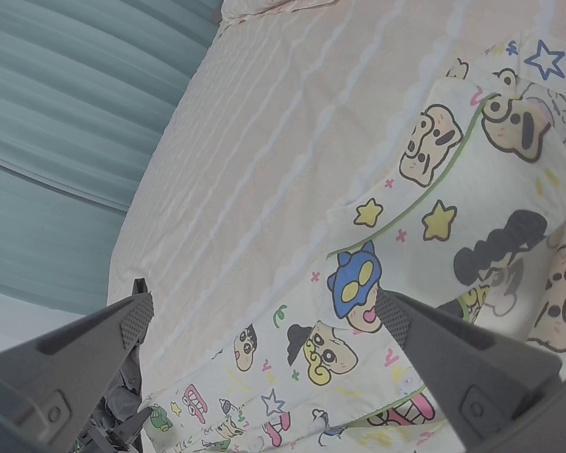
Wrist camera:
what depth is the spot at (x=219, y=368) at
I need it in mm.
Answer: Approximately 265 mm
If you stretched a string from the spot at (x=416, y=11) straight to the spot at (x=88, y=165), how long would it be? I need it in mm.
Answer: Approximately 1752 mm
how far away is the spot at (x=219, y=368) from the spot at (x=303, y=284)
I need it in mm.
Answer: Approximately 163 mm
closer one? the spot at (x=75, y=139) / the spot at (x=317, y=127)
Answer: The spot at (x=317, y=127)
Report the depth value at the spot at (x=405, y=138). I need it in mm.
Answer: Approximately 164 mm
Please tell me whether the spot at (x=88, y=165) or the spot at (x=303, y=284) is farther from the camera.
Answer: The spot at (x=88, y=165)
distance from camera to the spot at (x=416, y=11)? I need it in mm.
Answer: Approximately 161 mm
